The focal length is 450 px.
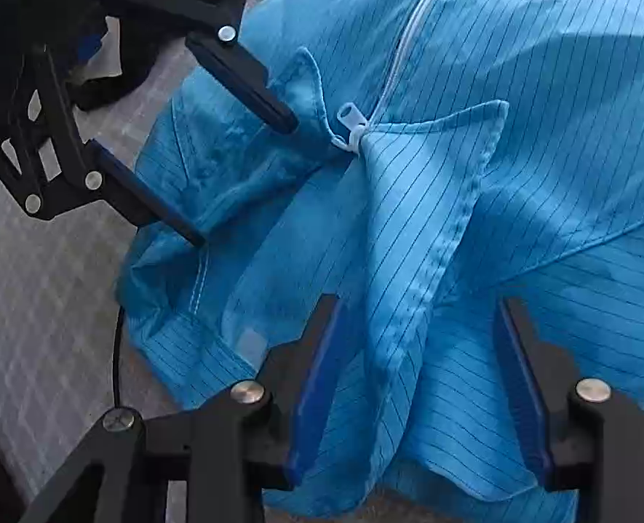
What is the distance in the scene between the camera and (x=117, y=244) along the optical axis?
1.073 ft

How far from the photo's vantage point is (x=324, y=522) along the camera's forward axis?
0.19 meters

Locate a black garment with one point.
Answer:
(119, 84)

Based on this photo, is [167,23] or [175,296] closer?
[167,23]

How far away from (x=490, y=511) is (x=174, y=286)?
0.20m

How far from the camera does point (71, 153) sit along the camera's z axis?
14.4cm

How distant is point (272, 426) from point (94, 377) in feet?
0.90

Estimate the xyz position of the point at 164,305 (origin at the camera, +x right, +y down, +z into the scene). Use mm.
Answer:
(-95, 28, 259)

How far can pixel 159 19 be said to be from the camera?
160 mm

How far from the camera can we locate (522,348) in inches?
3.51

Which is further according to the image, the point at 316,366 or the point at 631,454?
the point at 316,366

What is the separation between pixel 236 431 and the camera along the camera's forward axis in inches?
2.90

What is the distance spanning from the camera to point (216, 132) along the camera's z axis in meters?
0.25

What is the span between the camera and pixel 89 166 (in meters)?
0.15

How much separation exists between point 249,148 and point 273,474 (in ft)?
0.65

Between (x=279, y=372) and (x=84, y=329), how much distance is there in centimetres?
28.8

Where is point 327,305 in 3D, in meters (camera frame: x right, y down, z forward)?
(0.001, 0.011, 0.115)

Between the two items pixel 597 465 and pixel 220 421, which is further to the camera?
pixel 220 421
